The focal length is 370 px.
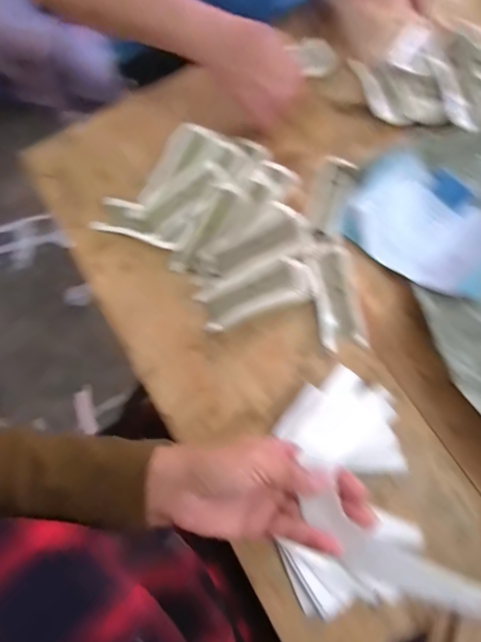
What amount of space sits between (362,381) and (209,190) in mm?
274

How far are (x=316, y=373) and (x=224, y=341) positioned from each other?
0.355 ft

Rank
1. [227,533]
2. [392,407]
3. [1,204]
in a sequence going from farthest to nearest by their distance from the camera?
1. [1,204]
2. [392,407]
3. [227,533]

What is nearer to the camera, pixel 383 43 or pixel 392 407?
pixel 392 407

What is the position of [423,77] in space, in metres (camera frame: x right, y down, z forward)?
(0.241, -0.320, 0.473)

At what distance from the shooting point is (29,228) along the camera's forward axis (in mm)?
1262

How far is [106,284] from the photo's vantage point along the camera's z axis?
45.5 centimetres

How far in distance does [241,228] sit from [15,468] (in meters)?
0.303

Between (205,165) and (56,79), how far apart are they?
3.840 feet

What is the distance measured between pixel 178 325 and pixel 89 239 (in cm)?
16.7

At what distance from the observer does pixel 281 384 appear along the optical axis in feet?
1.361

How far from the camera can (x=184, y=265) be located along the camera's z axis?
44.4 cm

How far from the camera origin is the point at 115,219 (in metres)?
0.464

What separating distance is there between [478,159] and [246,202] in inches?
11.48

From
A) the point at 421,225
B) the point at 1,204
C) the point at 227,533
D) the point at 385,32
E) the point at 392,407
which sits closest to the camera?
the point at 227,533

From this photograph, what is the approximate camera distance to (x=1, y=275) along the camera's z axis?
1.250m

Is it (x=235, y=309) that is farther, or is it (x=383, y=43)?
(x=383, y=43)

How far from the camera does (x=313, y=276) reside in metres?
0.419

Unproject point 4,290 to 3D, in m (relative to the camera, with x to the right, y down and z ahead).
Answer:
(-0.771, -0.100, 1.237)

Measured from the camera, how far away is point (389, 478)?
1.267 feet

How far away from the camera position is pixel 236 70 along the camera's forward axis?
413 millimetres

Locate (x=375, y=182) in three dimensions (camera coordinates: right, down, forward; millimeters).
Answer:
(164, -169, 444)

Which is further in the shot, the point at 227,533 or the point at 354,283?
the point at 354,283
